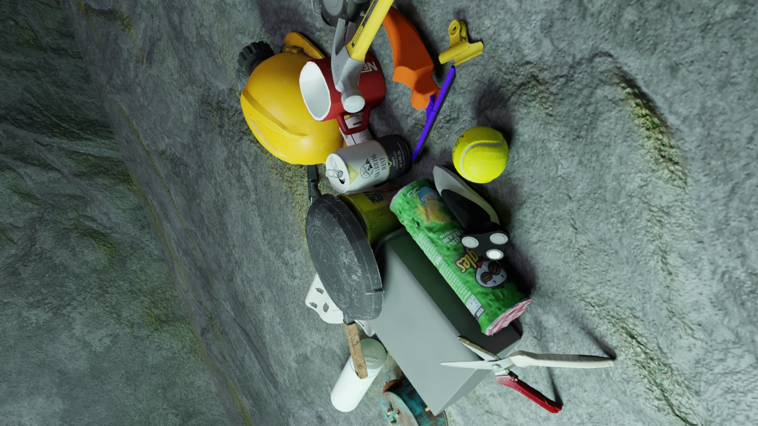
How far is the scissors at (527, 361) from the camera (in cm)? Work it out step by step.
Edges: (457, 338), (613, 361)
Real size across the view ≈ 18.9 cm
Size in pixels = √((613 - 457)² + (361 - 338)²) = 158 px
Focal length ≈ 540 px
Depth = focal length · real size / size in pixels = 540 · 18.9 / 158 = 64.6 cm
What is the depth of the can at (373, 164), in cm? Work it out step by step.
Edges: (326, 176), (409, 149)
Real size across the view ≈ 12.7 cm
Size in pixels = √((409 - 326)² + (176 - 149)²) = 87 px
Depth = focal length · real size / size in pixels = 540 · 12.7 / 87 = 78.8 cm
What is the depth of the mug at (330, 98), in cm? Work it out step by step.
Edges: (300, 91), (385, 91)
Real size across the view ≈ 12.6 cm
Size in pixels = 385 - 300 = 85 px
Depth = focal length · real size / size in pixels = 540 · 12.6 / 85 = 80.0 cm
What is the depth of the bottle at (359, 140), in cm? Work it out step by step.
Edges: (357, 113), (363, 189)
Real size across the view ≈ 12.0 cm
Size in pixels = √((363 - 357)² + (189 - 113)²) = 76 px
Depth = focal length · real size / size in pixels = 540 · 12.0 / 76 = 85.3 cm
